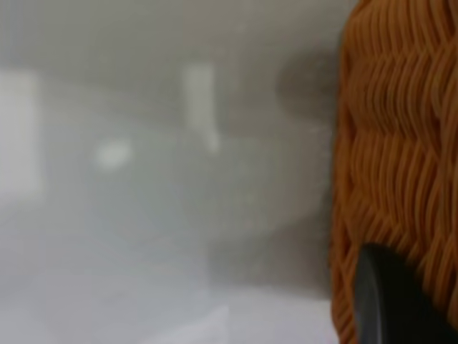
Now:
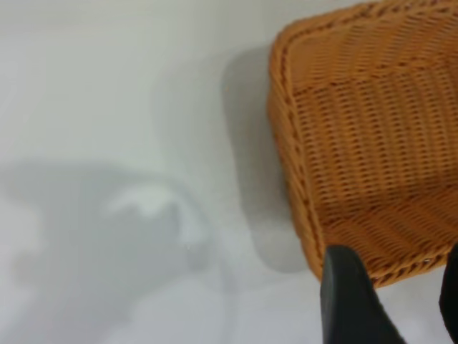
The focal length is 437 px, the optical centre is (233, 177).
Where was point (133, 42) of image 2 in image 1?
out of view
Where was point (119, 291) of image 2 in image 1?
out of view
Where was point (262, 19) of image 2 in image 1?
out of view
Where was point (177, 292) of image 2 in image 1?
out of view
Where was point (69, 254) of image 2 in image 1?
out of view
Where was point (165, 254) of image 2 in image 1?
[128, 289]
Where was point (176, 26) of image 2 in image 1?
out of view
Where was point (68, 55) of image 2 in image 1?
out of view
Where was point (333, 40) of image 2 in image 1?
out of view
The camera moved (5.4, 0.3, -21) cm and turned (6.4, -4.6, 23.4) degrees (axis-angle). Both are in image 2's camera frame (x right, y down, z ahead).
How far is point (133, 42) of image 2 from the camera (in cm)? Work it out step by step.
Match in image 1: out of view, so can't triangulate
Depth by eye ≈ 36.7 cm
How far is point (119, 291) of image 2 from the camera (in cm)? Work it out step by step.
Match in image 1: out of view, so can't triangulate
Depth by eye ≈ 35.6 cm
